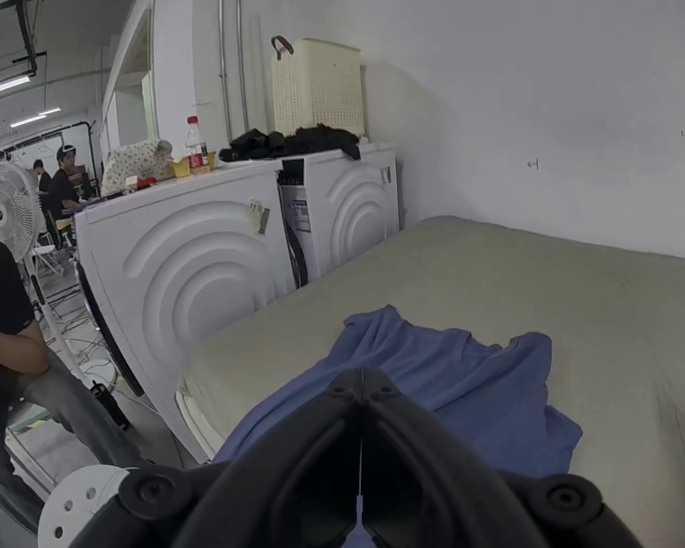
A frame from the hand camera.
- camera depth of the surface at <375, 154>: 1129 mm
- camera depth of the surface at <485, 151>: 1080 mm
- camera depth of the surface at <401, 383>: 465 mm
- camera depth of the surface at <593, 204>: 849 mm
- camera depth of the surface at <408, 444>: 69 mm
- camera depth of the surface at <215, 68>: 1292 mm
